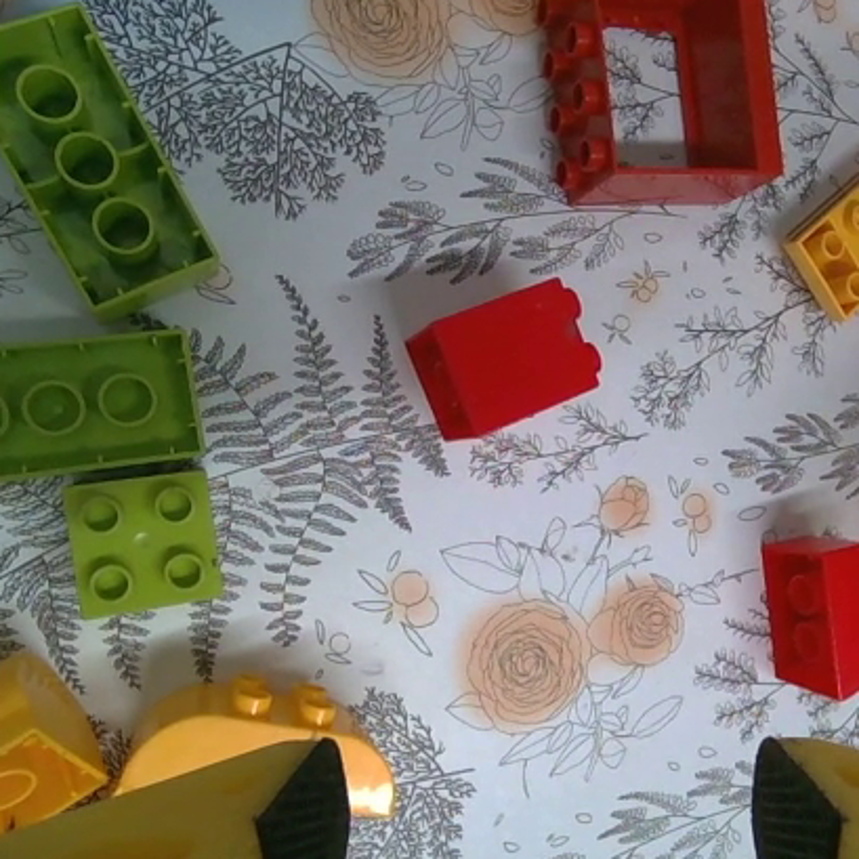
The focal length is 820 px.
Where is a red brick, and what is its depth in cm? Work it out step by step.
Position in the image: (507, 355)
Edges: (425, 392), (579, 330)
Apparent span = √((579 - 425)² + (392 - 330)²) = 166 px
Real span ≈ 4.7 cm
Depth = focal length × real span / apparent span = 820 × 4.7 / 166 = 23.2 cm
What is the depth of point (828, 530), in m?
0.291
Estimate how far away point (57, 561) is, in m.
0.203
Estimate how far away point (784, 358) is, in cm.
28.3
